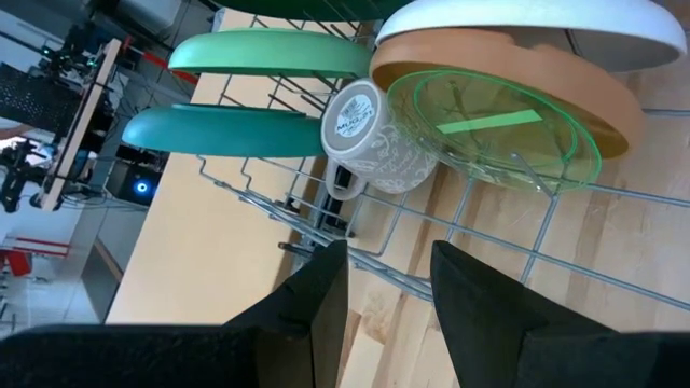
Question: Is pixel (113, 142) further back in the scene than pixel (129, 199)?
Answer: Yes

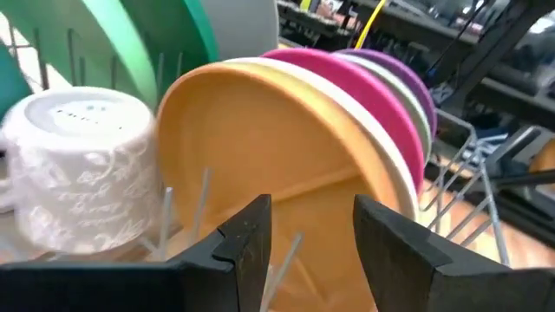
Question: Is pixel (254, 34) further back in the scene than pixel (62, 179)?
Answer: Yes

